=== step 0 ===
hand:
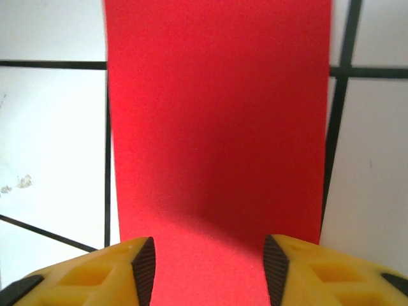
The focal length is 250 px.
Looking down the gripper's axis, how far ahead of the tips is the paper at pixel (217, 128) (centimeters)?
3.0cm
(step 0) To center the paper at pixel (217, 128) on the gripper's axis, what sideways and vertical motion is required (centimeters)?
right 0.3cm / up 3.6cm
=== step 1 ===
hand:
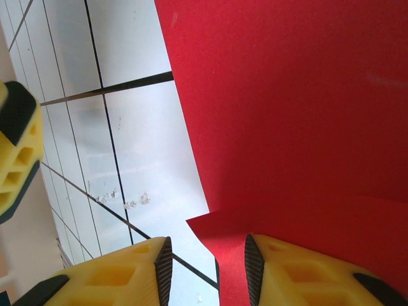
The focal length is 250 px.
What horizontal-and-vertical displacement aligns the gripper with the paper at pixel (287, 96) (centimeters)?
right 2.2cm / up 5.6cm
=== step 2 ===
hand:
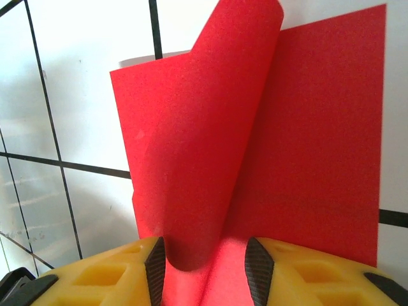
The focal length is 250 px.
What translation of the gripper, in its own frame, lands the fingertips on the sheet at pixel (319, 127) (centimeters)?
right 3.0cm / up 4.8cm / back 0.2cm
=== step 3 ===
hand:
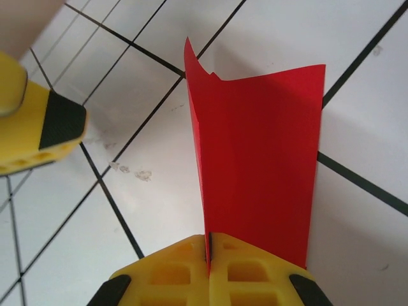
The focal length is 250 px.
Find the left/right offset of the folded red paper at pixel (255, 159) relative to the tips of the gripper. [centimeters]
right 2.3cm
